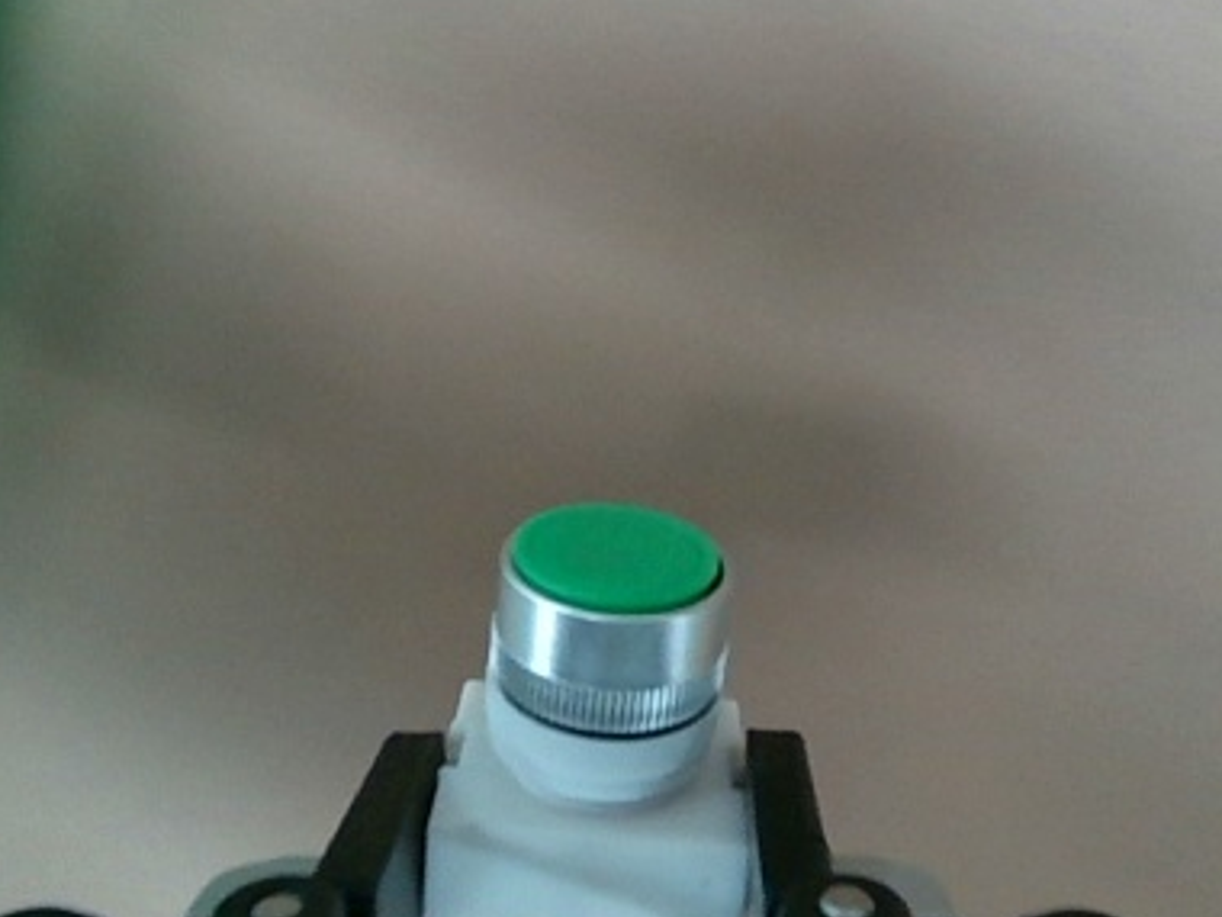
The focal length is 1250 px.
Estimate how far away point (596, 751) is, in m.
0.145
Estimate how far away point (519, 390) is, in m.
0.256
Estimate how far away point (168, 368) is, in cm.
26.0
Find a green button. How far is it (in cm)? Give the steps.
Position in the image: (599, 558)
Endpoints: (509, 558), (721, 558)
Apparent size = 721 - 509 = 212 px
Actual size: about 2.6 cm
Distance from the camera = focal length * actual size / apparent size = 1250 * 2.6 / 212 = 15.3 cm
